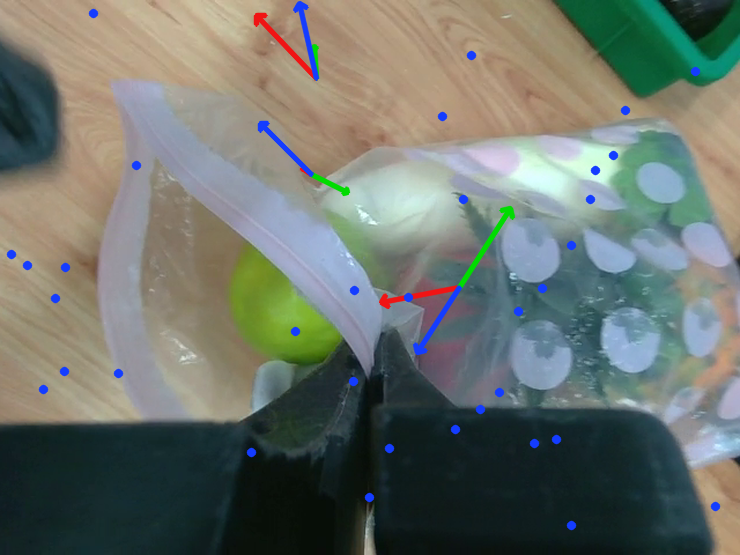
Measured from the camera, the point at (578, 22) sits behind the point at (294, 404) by 248 mm.
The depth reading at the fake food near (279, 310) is 201 mm.
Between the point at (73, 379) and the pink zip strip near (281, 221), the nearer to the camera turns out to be the pink zip strip near (281, 221).
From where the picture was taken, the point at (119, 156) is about 282 mm away.
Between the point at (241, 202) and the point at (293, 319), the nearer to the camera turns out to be the point at (241, 202).
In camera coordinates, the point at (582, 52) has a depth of 342 mm.
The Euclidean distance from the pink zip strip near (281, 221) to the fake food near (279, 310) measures 89 mm.
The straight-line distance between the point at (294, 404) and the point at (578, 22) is 357 mm.
